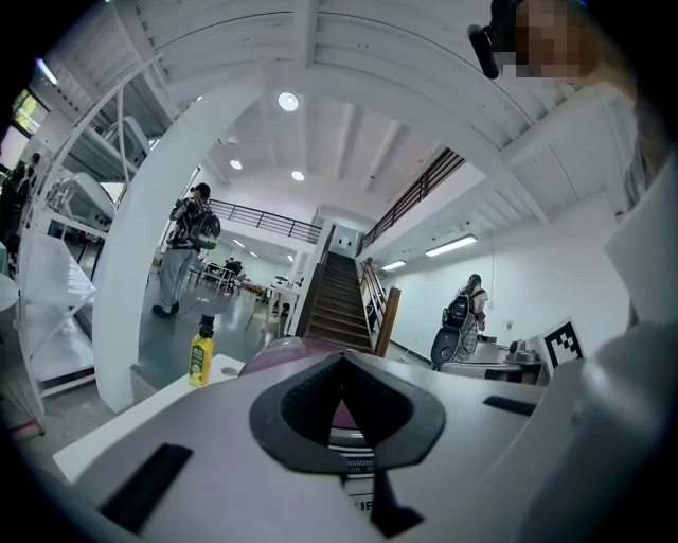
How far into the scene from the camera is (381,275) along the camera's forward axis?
18.658 feet

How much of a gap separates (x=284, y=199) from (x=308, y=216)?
140.2 centimetres

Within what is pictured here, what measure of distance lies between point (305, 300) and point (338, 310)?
1201 millimetres

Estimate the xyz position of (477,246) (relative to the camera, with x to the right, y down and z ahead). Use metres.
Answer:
(2.643, -0.521, 2.482)

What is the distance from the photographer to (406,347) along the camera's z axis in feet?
12.47

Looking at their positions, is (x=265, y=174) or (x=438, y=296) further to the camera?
(x=265, y=174)

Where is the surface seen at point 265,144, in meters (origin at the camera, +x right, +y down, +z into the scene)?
(-2.971, -5.229, 5.112)

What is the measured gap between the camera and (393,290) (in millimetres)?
2719

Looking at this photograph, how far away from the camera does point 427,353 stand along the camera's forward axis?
298.7 centimetres

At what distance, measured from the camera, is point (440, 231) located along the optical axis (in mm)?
2781

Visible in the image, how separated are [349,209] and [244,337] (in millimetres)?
6659

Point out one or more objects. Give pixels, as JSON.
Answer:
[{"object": "cooker", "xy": [279, 349]}]

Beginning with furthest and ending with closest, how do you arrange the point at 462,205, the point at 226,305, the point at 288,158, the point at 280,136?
the point at 288,158, the point at 280,136, the point at 226,305, the point at 462,205

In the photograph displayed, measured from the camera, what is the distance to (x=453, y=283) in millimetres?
2923

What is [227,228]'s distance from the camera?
6.10m

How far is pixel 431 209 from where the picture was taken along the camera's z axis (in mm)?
2166

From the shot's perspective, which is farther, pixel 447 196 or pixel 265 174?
pixel 265 174

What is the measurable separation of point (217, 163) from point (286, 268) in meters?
5.81
